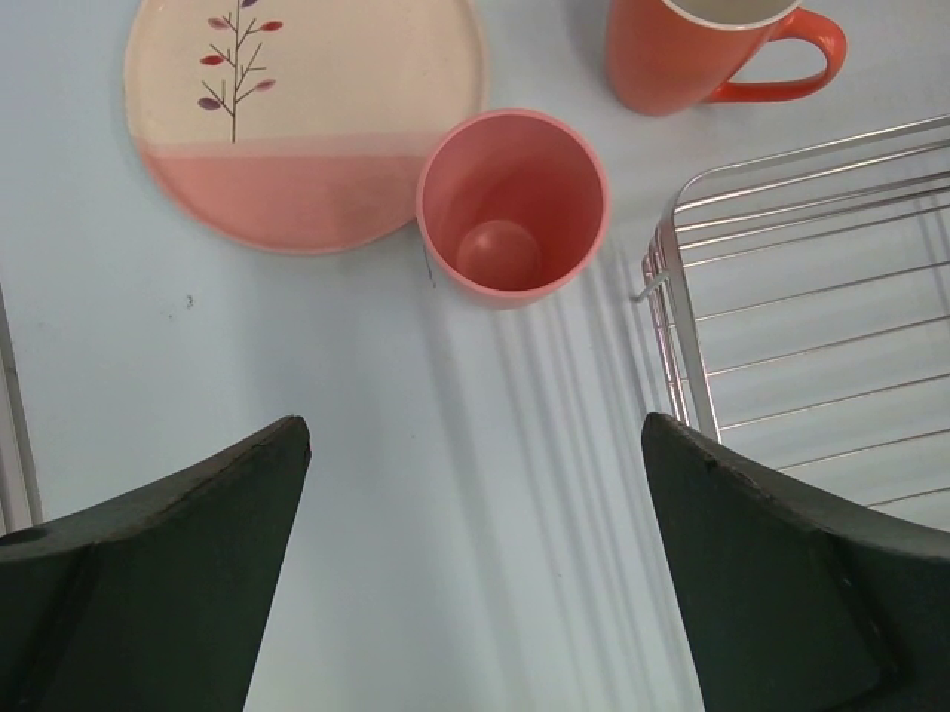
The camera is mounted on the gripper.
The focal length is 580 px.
Prompt: Locate the orange mug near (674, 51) in 3D relative to the camera. Output x, y, z in cm, where the axes are x right, y up, z forward.
Response: (9.1, 14.4, 26.8)

Prompt: From the gripper's fingertips, what is the position of the pink cup, in cm? Axes: x right, y up, z forward.
Response: (1.8, 10.6, 14.5)

